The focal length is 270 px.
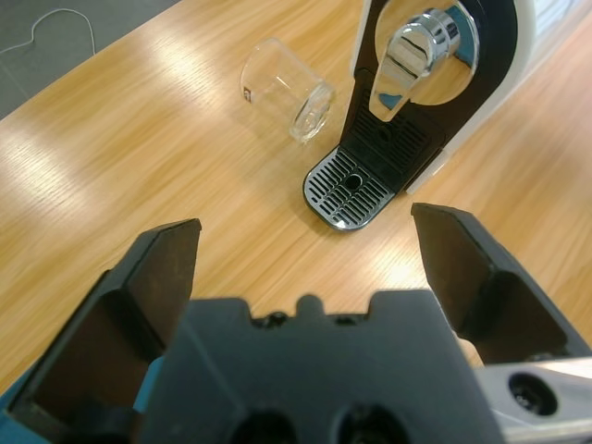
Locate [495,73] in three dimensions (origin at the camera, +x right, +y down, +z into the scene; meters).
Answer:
(0.103, -0.089, 0.144)

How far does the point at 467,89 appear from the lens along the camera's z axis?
0.527 feet

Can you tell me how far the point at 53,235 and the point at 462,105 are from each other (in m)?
0.39

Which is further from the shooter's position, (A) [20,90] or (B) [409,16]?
(A) [20,90]

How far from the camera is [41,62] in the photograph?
1.24 meters

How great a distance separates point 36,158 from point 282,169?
283mm

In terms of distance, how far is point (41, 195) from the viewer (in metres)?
0.30

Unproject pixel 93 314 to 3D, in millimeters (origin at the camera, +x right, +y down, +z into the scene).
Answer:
(-50, 18, 66)

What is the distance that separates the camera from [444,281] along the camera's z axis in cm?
9.3

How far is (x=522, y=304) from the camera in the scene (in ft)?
0.22

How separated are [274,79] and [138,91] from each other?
0.17 meters

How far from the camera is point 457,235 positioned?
0.09 meters

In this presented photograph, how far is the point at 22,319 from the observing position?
265 mm

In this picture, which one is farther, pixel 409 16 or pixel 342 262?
pixel 342 262

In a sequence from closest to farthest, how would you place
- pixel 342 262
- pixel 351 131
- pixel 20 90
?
pixel 351 131 < pixel 342 262 < pixel 20 90

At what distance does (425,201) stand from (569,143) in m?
0.22

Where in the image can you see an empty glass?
[287,89]

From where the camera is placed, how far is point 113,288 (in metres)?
0.07
